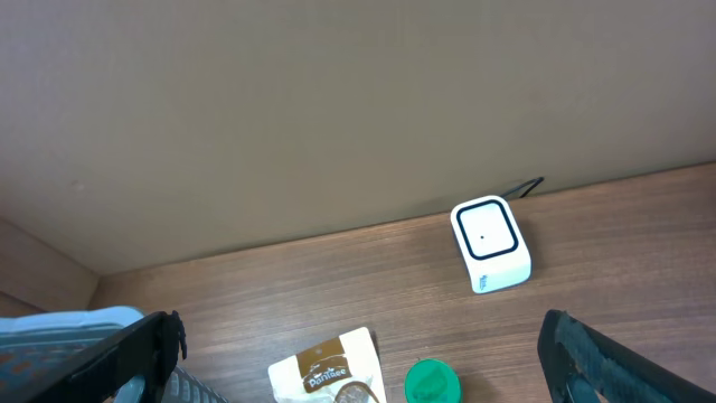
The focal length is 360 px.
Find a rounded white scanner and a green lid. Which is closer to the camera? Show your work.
Rounded white scanner: at (493, 247), depth ≈ 52.7 cm
Green lid: at (431, 378), depth ≈ 42.9 cm
Depths: 42.9 < 52.7
Closer: green lid
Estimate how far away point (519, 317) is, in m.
0.524
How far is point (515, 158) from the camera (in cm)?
59.7
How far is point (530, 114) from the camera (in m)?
0.530
